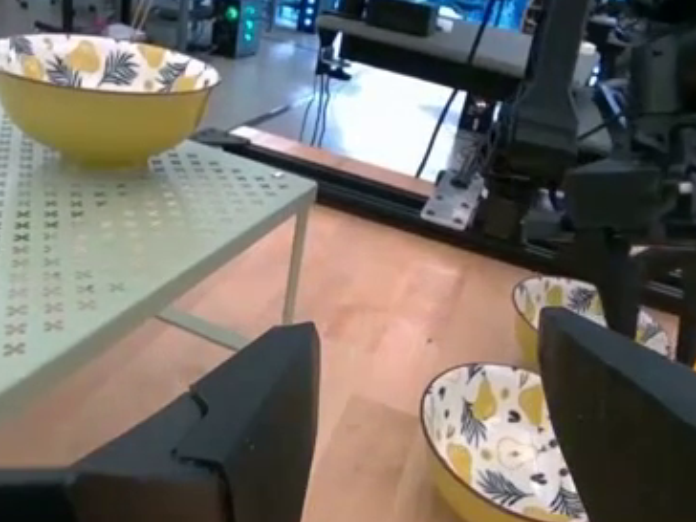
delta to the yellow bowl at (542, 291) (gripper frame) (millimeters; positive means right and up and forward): (132, -170, 361)
